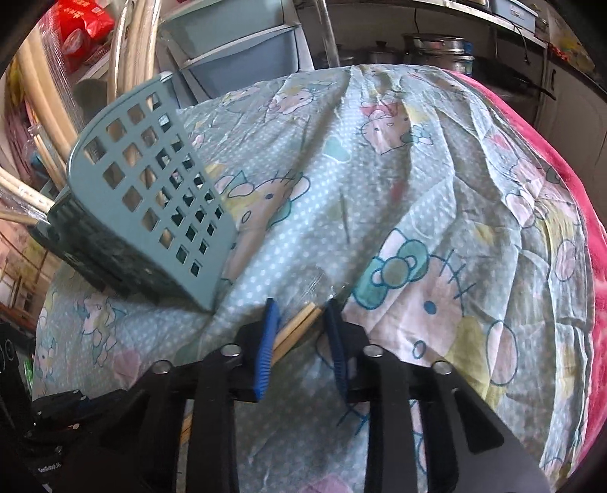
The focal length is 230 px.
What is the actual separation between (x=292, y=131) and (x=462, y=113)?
0.20 meters

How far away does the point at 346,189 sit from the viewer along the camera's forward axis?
0.521 feet

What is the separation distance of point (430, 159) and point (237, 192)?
0.530 feet

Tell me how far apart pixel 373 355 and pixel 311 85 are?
37.9cm

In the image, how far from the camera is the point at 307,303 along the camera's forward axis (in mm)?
118

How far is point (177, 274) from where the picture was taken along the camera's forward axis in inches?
4.13

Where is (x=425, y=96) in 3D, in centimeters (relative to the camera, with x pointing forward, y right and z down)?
(22.1, 16.1, -19.9)

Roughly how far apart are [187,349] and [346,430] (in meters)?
0.10

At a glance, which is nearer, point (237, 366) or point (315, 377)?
point (237, 366)

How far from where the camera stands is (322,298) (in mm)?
118

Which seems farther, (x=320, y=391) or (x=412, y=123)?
(x=412, y=123)

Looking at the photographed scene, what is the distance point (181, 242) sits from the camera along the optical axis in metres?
0.11

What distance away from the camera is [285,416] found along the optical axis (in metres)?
0.09

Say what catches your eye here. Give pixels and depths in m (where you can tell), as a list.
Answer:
- pink blanket (549, 153)
- light blue cartoon-print cloth (417, 190): 0.136 m

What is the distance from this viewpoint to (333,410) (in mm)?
87

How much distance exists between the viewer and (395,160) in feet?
0.54

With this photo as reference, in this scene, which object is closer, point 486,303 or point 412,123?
point 486,303

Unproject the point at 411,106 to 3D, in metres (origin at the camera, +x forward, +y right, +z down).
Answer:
(0.208, 0.127, -0.164)
